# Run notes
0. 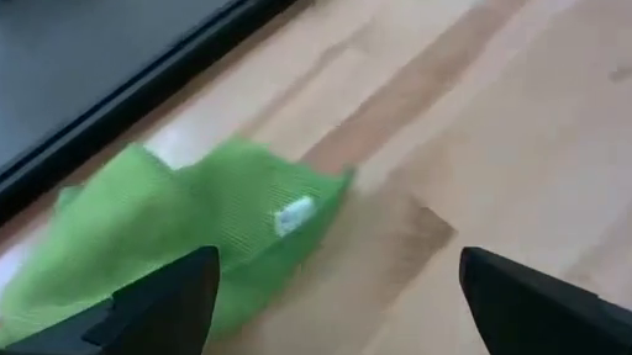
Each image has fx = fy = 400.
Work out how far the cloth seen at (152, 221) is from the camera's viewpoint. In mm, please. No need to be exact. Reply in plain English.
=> The cloth seen at (152, 221) sits 185 mm from the camera.
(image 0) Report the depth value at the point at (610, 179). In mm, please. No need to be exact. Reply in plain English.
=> Relative to the camera, the point at (610, 179) sits at a depth of 214 mm.
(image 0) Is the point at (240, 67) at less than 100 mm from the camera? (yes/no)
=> No
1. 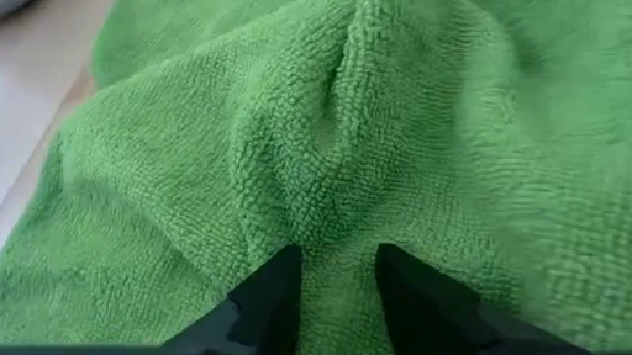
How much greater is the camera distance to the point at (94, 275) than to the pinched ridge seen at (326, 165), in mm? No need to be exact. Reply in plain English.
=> Relative to the pinched ridge seen at (326, 165), the point at (94, 275) is further back by 22 mm.
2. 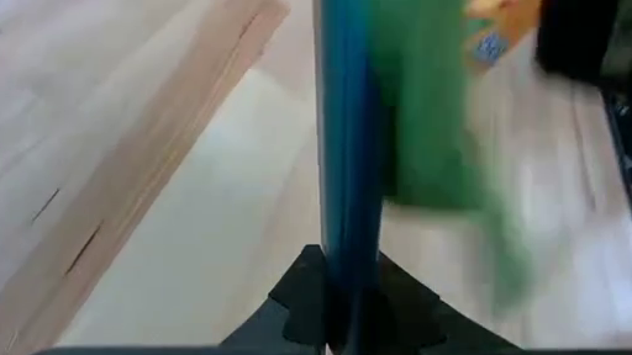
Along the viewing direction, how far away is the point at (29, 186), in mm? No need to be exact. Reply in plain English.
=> In this image, the depth of the point at (29, 186) is roughly 157 mm.
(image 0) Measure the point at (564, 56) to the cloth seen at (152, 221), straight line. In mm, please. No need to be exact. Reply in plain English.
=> The point at (564, 56) and the cloth seen at (152, 221) are 266 mm apart.
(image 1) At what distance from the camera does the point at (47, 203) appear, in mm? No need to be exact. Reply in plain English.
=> The point at (47, 203) has a depth from the camera of 149 mm.
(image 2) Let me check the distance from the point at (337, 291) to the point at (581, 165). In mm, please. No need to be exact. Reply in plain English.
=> distance from the point at (337, 291) to the point at (581, 165) is roughly 474 mm
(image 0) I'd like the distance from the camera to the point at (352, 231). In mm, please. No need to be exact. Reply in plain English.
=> The camera depth at the point at (352, 231) is 218 mm.
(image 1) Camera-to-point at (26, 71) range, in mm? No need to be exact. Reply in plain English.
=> In camera coordinates, the point at (26, 71) has a depth of 191 mm.
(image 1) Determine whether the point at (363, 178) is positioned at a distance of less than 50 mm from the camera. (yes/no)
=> No
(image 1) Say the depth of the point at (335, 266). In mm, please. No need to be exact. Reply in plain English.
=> In camera coordinates, the point at (335, 266) has a depth of 112 mm.
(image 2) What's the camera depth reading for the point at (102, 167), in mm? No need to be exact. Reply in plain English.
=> From the lens, the point at (102, 167) is about 178 mm away.
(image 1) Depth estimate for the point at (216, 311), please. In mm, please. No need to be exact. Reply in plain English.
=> Looking through the camera, the point at (216, 311) is about 68 mm away.
